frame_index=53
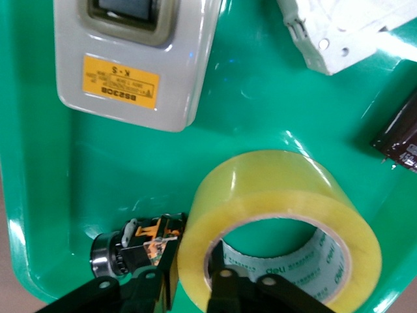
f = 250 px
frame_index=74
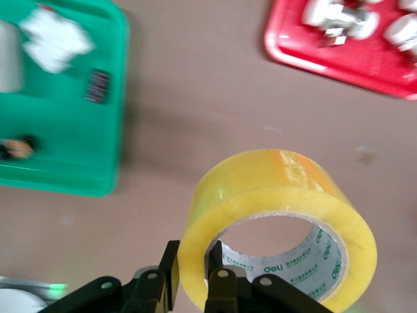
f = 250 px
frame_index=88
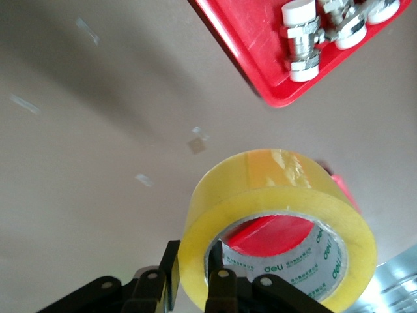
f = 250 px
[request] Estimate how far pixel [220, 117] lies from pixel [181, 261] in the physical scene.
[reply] 31.2 cm
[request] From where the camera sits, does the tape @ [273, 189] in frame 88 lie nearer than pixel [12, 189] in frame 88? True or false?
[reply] True
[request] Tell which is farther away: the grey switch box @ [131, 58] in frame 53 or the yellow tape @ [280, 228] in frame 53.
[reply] The yellow tape
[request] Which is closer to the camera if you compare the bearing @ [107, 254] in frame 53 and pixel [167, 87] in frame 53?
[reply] Pixel [167, 87] in frame 53
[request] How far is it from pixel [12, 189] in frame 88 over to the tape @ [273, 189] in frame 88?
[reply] 44.1 cm
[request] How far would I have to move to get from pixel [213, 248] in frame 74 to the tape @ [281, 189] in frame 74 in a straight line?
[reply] 5.6 cm
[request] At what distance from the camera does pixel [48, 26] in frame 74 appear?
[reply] 36.1 cm
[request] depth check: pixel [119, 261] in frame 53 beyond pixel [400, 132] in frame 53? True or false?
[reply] True
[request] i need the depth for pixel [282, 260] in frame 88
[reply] 19.5 cm
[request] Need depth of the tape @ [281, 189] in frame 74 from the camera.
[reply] 11.9 cm
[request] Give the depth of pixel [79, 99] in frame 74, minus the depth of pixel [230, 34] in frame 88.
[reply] 10.5 cm
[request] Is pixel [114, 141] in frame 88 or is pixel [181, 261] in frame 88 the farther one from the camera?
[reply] Pixel [114, 141] in frame 88
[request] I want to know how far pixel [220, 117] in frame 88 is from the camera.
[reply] 42.3 cm
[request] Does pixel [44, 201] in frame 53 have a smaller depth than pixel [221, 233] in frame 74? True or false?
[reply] False
